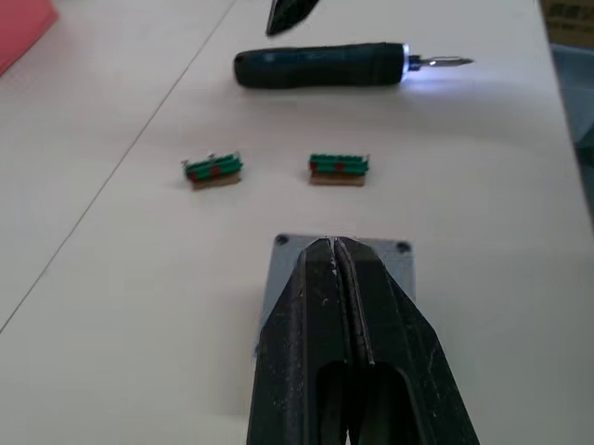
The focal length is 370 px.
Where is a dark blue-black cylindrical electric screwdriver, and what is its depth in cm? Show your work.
Location: (366, 64)
Opposite edges: (235, 71), (470, 59)
Span in pixels = √((470 − 235)² + (71 − 59)²) = 235 px
Physical span ≈ 24.1 cm
Distance from the camera = focal length × physical span / span in pixels = 370 × 24.1 / 235 = 37.9 cm
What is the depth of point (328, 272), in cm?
7.3
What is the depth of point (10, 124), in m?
0.375
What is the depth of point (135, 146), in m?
0.342
